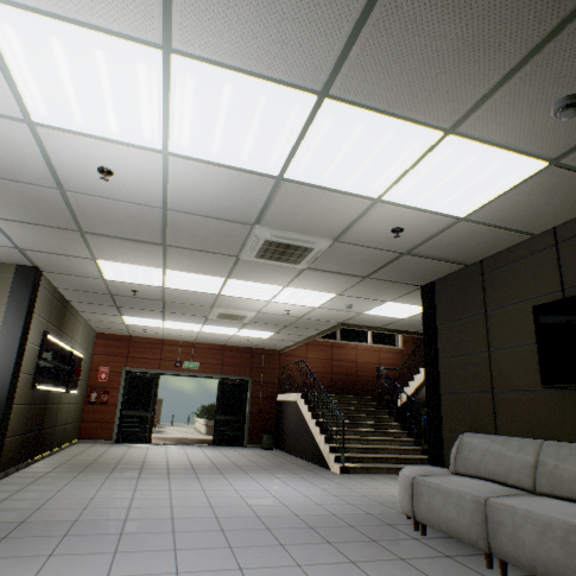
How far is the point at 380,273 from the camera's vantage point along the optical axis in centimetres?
571

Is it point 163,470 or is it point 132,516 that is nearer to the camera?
point 132,516

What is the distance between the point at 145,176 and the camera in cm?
357

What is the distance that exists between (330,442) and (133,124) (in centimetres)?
788

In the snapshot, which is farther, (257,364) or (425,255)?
(257,364)

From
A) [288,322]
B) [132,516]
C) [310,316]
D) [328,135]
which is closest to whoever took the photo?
[328,135]

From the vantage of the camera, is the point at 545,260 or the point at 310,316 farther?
the point at 310,316

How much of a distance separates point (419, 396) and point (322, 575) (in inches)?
368

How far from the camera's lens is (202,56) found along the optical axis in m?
2.36

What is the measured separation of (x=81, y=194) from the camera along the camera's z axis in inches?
155

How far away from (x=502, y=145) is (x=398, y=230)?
1.47 meters

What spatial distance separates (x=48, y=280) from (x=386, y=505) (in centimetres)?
676

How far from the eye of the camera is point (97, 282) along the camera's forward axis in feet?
22.1

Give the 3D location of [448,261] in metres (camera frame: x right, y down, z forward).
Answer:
(2.16, -0.33, 5.20)

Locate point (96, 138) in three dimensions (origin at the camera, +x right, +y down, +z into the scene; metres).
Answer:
(-1.55, -1.20, 3.11)

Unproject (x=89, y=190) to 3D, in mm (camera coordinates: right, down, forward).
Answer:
(-1999, -968, 3847)

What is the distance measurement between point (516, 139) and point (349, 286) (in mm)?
3660

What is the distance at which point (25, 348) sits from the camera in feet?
19.5

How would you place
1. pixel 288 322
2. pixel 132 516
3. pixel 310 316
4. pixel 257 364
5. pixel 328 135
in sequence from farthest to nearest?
pixel 257 364 → pixel 288 322 → pixel 310 316 → pixel 132 516 → pixel 328 135

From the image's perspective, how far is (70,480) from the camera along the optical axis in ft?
19.0

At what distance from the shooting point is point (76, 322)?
9102 mm

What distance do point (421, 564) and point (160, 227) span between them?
4.37 meters

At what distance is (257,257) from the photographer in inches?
203
